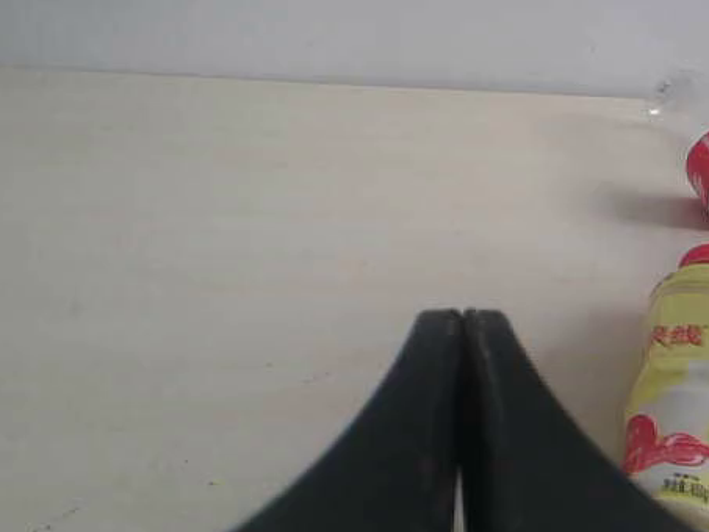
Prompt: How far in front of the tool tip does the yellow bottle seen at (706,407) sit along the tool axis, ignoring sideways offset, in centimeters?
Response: Roughly 15.3 centimeters

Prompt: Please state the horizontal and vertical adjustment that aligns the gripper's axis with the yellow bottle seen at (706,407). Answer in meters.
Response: Right 0.096 meters, down 0.127 meters

